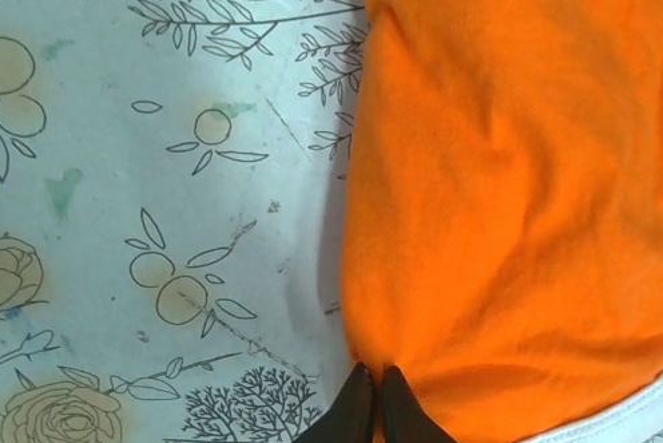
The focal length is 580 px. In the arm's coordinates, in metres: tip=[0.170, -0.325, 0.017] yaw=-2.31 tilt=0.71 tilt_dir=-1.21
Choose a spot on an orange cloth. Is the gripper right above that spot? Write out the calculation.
Orange cloth: pixel (628, 158)
Spot straight below the gripper: (364, 360)
Gap right in the image ≈ 0.074 m
Gap up in the image ≈ 0.055 m
Image right, in the arm's axes = (cos(yaw), sin(yaw)) = (cos(-2.31), sin(-2.31)) = (-0.674, -0.739)
Image up, in the arm's axes = (-sin(yaw), cos(yaw)) = (0.739, -0.674)
Move = gap right * image right + gap up * image up = 0.074 * (-0.674, -0.739) + 0.055 * (0.739, -0.674) = (-0.009, -0.092) m
New position = tip + move = (0.170, -0.325) + (-0.009, -0.092) = (0.161, -0.417) m
Length of the move = sqrt((-0.009)^2 + (-0.092)^2) = 0.092 m
Lined up (within 0.02 m)? 0.092 >= 0.02, so no
